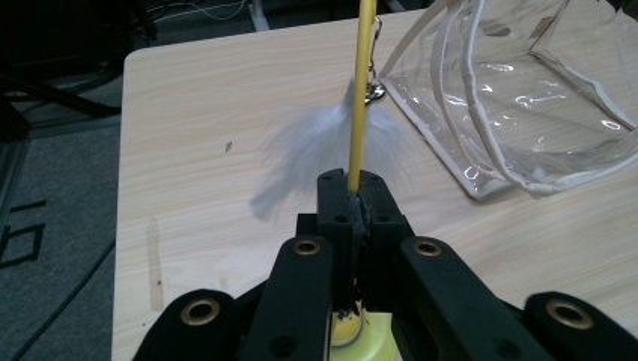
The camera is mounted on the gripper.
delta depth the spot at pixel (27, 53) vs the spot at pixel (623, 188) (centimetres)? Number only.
90.1
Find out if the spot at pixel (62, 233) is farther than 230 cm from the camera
no
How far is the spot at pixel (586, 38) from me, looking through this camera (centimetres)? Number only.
50.4
